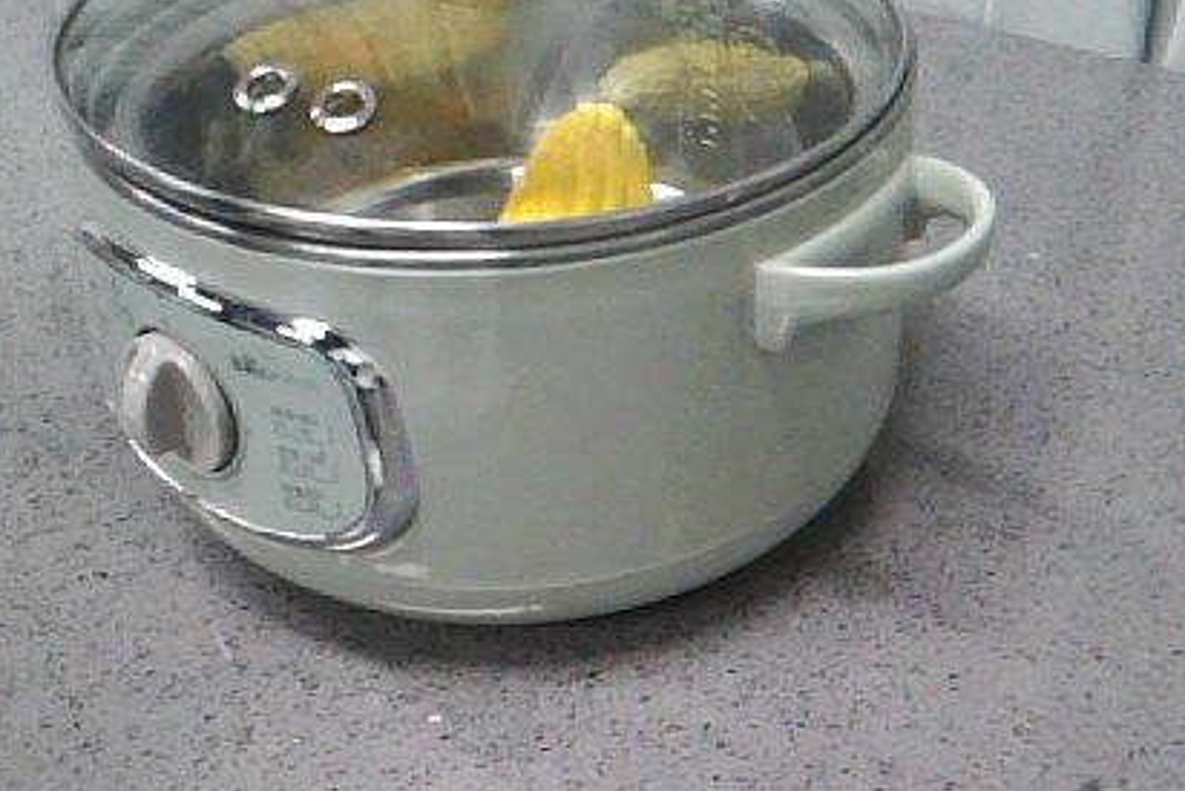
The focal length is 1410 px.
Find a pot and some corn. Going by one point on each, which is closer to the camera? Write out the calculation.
Pot: at (453, 404), depth ~ 34.4 cm
Corn: at (726, 81), depth ~ 47.5 cm
Depths: 34.4 < 47.5
Closer: pot
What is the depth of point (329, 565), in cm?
38.9
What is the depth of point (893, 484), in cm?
46.8
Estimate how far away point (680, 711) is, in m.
0.40
